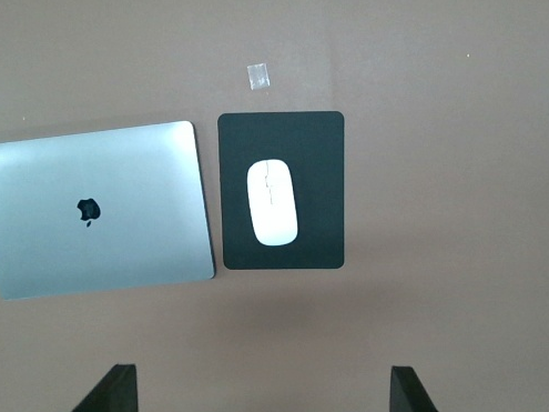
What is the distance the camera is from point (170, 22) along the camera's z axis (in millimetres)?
549

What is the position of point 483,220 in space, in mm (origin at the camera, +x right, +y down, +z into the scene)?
(276, 19, 556)

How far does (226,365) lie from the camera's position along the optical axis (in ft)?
1.993

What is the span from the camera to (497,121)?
53.7cm

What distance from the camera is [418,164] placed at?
55.2cm

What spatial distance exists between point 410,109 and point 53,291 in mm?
540

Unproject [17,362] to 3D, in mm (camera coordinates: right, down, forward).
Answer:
(-372, 226, 628)

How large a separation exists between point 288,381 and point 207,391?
118mm

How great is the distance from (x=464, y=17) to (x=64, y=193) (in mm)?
558

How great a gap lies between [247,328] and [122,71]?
379 mm

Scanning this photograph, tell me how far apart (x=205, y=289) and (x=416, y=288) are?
28.8 cm

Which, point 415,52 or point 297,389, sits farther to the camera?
point 297,389

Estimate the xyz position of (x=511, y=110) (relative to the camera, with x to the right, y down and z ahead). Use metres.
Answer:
(0.302, -0.122, 0.534)

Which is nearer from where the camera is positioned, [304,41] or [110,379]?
[110,379]

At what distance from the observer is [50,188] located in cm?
57.8

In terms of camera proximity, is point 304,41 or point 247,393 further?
point 247,393

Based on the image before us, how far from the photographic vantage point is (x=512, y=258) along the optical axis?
0.559 m

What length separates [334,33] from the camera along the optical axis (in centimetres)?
53.7

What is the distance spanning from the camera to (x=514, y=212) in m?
0.551

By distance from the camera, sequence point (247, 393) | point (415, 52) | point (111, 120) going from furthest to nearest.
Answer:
point (247, 393) → point (111, 120) → point (415, 52)

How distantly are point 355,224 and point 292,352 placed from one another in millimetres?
201

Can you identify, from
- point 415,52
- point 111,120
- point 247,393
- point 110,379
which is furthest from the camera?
point 247,393

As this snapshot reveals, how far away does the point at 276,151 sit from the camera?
1.843 ft
